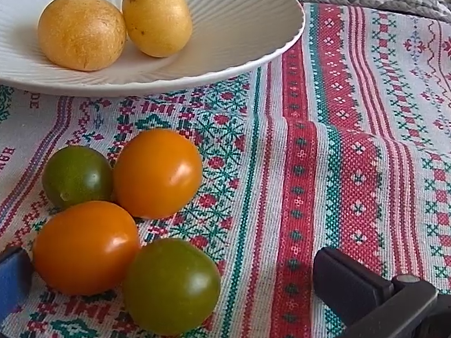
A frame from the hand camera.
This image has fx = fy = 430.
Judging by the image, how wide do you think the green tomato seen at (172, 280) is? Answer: 2.8cm
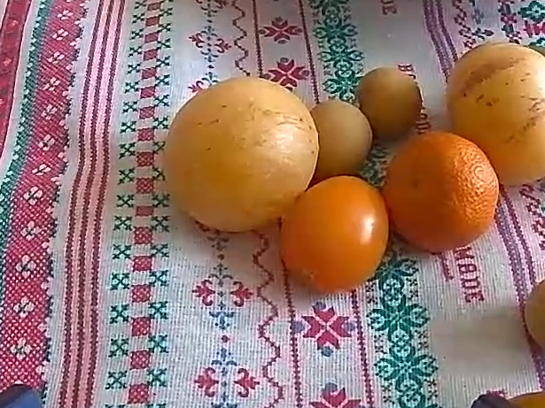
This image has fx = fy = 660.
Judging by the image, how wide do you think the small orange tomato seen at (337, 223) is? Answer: 3.1cm
